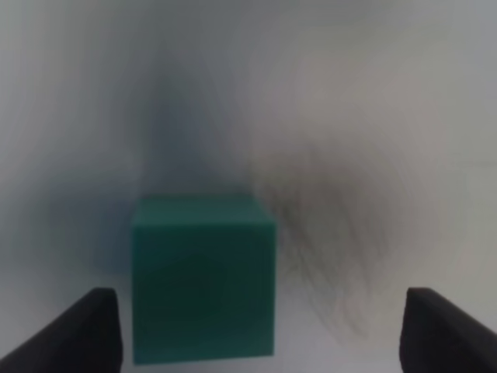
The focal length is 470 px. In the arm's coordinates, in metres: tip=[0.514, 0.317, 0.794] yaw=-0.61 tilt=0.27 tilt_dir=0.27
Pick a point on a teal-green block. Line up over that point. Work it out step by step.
Teal-green block: at (204, 250)
Spot straight below the gripper: (257, 287)
Offset right in the image ≈ -0.016 m
Offset up in the image ≈ 0.012 m
Image right, in the arm's axes = (cos(yaw), sin(yaw)) = (cos(-0.61), sin(-0.61)) = (0.820, -0.573)
Image up, in the arm's axes = (-sin(yaw), cos(yaw)) = (0.573, 0.820)
Move = offset right × image right + offset up × image up = -0.016 × (0.820, -0.573) + 0.012 × (0.573, 0.820) = (-0.006, 0.019) m
Goal = tip + move = (0.514, 0.317) + (-0.006, 0.019) = (0.508, 0.336) m
Distance to move = √((-0.006)² + 0.019²) = 0.01992 m
Lined up already (within 0.02 m)? 0.01992 < 0.02, so yes
